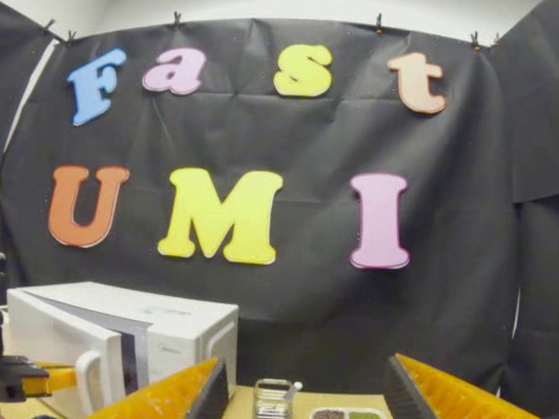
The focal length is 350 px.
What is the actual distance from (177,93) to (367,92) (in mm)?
651

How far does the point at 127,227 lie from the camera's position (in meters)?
0.97

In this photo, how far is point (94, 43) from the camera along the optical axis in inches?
43.62

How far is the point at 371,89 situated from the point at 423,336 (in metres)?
0.90

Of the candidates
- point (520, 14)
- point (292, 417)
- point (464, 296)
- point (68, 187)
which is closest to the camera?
point (292, 417)

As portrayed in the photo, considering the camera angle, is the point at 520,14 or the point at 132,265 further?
the point at 520,14

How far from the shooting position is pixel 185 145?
1.04 m

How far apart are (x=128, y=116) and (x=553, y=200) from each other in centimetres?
137.0

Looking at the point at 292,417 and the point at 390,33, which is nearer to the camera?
the point at 292,417

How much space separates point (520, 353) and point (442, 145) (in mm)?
753

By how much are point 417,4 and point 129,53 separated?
1.35 m

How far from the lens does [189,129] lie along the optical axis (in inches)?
41.34

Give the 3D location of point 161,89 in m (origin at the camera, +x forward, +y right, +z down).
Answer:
(1.077, -0.422, -0.487)

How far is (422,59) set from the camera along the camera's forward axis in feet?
3.41

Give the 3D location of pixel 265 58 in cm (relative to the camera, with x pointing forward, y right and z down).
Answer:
(111.2, -5.6, -62.6)

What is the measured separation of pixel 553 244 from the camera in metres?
0.68

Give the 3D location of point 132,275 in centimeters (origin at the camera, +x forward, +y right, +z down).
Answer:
(93.3, -44.7, 22.1)

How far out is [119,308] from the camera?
561 millimetres

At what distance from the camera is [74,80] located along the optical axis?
1.06m

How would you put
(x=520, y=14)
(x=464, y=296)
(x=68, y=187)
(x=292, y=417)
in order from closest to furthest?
1. (x=292, y=417)
2. (x=464, y=296)
3. (x=68, y=187)
4. (x=520, y=14)

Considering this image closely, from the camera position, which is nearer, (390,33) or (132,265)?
(132,265)

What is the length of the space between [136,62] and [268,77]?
0.53m

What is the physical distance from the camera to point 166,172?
1.02 metres
